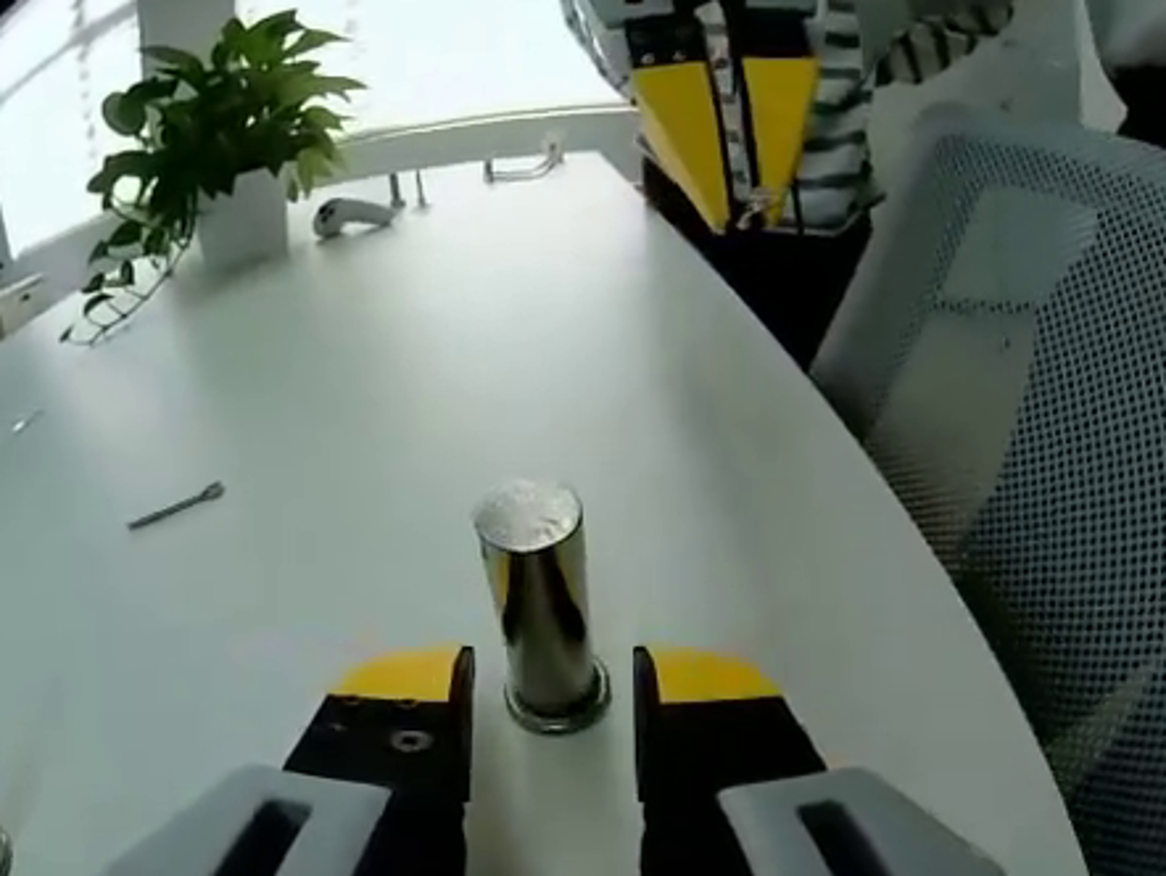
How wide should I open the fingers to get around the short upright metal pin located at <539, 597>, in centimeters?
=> 1.8 centimeters
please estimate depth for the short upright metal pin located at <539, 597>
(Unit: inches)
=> 3.9 inches
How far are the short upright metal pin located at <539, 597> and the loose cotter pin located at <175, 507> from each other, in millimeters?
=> 201 millimeters
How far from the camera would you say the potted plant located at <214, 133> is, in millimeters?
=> 562 millimeters
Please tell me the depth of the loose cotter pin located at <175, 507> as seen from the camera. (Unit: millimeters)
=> 209 millimeters
